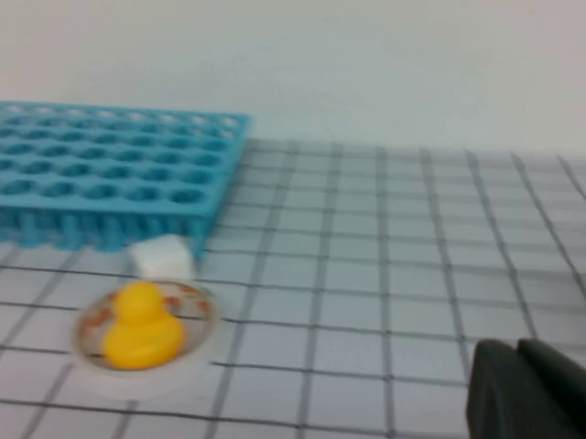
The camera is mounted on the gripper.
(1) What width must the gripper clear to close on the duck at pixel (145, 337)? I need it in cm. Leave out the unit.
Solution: 4
